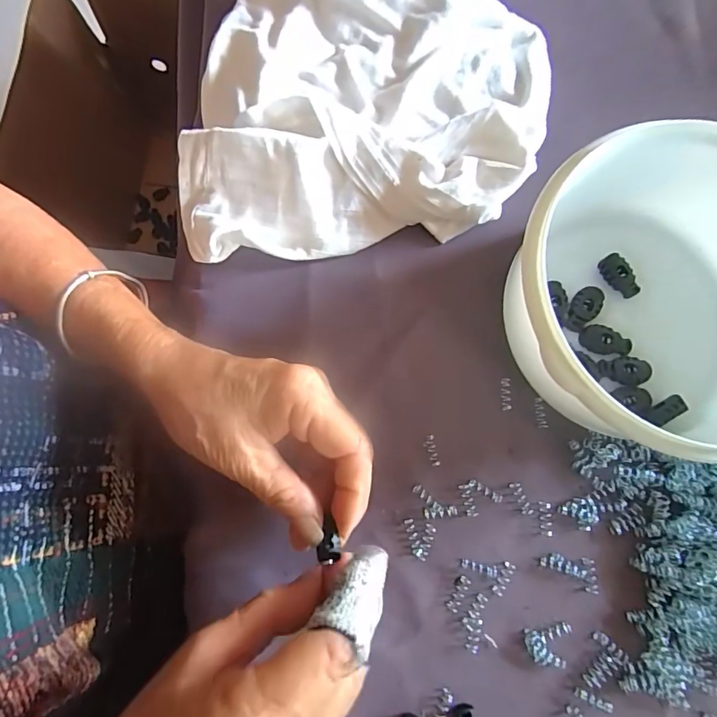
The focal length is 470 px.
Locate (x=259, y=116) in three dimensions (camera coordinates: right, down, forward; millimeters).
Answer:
(-57, -139, 268)

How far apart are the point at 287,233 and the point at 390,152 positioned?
0.076 m

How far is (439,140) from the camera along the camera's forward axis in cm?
27.5

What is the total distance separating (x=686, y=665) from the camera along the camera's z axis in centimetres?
24.7

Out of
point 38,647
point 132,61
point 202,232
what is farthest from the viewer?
point 132,61

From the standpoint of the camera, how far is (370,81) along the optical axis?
282mm

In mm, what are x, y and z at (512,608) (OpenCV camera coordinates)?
(84, 136, 255)

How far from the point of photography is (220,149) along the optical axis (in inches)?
10.72

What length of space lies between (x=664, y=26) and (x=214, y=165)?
331 millimetres

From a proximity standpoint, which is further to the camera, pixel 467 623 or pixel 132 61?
pixel 132 61

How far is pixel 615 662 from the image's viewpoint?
250mm

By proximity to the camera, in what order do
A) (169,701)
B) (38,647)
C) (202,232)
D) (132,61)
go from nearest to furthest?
1. (169,701)
2. (38,647)
3. (202,232)
4. (132,61)

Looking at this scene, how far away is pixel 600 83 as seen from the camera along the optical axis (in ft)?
1.116

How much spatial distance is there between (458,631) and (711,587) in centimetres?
13.5

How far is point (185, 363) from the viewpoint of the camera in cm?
22.4

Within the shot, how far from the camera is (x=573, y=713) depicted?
24.6 cm

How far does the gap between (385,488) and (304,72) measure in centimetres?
25.0

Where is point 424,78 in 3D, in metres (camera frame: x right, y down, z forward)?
(0.040, -0.168, 0.280)

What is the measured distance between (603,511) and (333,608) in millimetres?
175

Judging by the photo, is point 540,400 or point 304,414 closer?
point 304,414

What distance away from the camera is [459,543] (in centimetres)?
26.0

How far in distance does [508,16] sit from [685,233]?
6.76 inches

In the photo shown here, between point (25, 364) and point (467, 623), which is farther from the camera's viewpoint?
point (467, 623)
